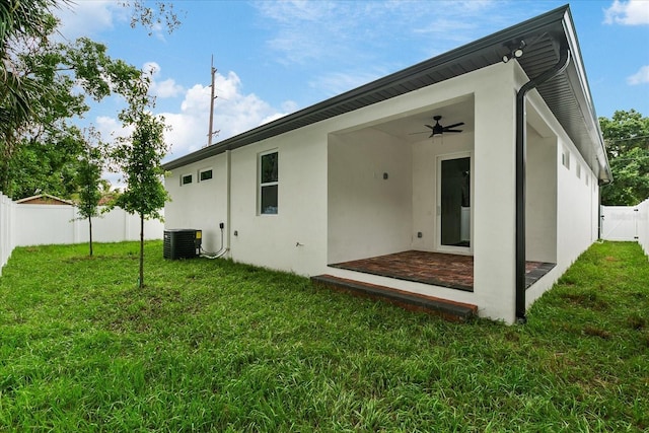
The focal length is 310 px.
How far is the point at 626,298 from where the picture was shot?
4176mm

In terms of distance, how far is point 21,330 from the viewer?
3.09 m

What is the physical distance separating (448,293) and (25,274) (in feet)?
24.9

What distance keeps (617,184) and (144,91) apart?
24.0 meters

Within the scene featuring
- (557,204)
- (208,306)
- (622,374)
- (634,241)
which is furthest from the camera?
(634,241)

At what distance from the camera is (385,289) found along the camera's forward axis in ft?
13.8

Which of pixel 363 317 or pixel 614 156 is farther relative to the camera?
pixel 614 156

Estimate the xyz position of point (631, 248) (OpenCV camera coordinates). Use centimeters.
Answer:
(984, 104, 981)

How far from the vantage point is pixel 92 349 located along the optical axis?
275 centimetres

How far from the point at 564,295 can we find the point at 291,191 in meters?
4.60

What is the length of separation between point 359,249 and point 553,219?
3.23m

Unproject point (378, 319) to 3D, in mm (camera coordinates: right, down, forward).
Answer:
(606, 1156, 3416)

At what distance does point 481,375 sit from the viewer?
2.25 metres

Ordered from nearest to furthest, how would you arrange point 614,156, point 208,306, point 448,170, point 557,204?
point 208,306, point 557,204, point 448,170, point 614,156

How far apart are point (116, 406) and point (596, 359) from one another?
362 centimetres

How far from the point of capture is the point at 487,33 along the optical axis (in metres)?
3.02

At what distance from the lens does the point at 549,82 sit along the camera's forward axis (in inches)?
146

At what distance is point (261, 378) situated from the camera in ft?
7.32

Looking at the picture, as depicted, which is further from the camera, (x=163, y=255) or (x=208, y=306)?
(x=163, y=255)

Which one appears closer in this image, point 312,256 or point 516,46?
point 516,46

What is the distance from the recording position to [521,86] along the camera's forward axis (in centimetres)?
335

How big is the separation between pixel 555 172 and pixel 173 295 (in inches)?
249

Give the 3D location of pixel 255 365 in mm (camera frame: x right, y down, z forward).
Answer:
(-551, 1182, 2424)
